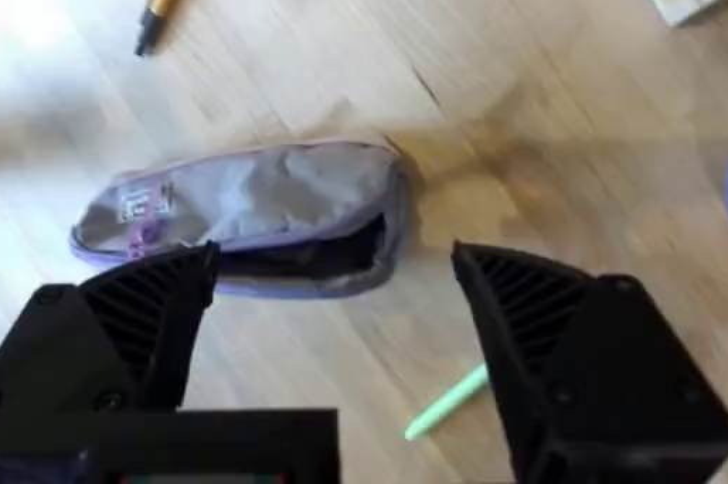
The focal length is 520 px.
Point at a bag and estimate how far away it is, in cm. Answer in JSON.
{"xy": [299, 205], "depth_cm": 27.8}
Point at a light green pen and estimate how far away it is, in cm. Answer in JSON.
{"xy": [472, 384], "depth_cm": 34.0}
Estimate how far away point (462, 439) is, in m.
0.353
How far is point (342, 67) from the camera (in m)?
0.343
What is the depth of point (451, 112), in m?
0.327
